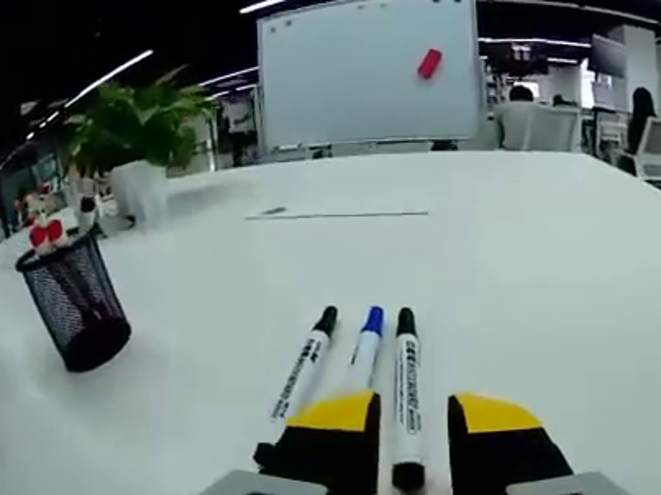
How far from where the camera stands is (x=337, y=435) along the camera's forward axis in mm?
78

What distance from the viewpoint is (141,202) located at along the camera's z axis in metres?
0.730

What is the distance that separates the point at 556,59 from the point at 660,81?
5.451 ft

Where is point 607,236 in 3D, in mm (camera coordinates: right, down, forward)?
(308, -10, 298)

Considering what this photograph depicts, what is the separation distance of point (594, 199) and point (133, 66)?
231.73 inches

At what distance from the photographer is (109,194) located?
2.603ft

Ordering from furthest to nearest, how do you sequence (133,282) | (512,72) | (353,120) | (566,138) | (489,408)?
(512,72), (566,138), (353,120), (133,282), (489,408)

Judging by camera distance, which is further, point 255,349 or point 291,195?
point 291,195

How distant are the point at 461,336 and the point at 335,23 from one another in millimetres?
1376

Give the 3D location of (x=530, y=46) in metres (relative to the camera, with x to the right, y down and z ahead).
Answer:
(1.838, -1.978, 2.517)

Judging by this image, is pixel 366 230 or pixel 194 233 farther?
pixel 194 233

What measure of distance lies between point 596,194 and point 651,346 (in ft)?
1.341

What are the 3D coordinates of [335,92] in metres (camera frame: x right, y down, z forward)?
(0.001, -0.623, 1.303)

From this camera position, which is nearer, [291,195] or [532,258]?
[532,258]

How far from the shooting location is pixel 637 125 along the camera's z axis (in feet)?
6.346

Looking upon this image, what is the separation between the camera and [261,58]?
53.05 inches

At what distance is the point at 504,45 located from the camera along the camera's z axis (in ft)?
8.766

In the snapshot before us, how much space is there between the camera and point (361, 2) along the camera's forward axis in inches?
44.28

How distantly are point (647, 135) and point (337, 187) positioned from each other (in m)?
2.711

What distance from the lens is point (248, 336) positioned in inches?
10.10

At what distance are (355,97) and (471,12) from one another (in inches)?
22.71

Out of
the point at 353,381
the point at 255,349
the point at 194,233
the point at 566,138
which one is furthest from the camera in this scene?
the point at 566,138

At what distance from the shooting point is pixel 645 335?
0.509 ft
